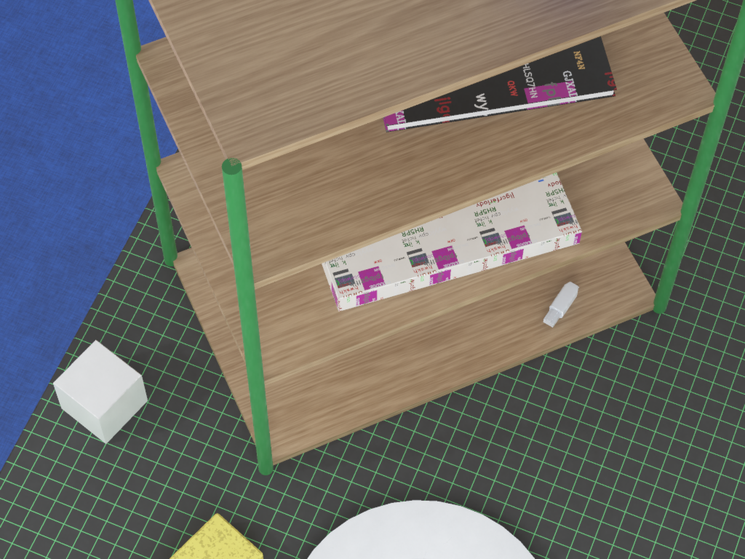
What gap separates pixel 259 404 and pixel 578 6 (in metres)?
0.491

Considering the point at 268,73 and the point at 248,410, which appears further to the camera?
the point at 248,410

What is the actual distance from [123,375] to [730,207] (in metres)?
0.662

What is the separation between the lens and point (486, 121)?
1.575 m

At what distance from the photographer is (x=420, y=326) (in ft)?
6.209

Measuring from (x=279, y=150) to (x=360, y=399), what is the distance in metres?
0.552

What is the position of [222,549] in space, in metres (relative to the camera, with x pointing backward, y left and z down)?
(-1.757, 0.141, 0.254)

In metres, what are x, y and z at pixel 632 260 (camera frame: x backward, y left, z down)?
(-1.931, -0.269, -0.020)

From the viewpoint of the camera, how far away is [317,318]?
169.1cm

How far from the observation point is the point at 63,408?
1852 mm

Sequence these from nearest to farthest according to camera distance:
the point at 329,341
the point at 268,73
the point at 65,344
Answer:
1. the point at 268,73
2. the point at 329,341
3. the point at 65,344

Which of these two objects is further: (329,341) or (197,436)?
(197,436)

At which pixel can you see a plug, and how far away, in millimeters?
(561,303), 1889 millimeters

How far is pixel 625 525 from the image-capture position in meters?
1.803

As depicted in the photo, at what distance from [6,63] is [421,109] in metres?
1.636

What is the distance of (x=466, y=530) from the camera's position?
178.6 centimetres

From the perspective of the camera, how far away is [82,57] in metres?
3.065

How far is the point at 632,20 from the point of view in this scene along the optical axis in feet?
4.613
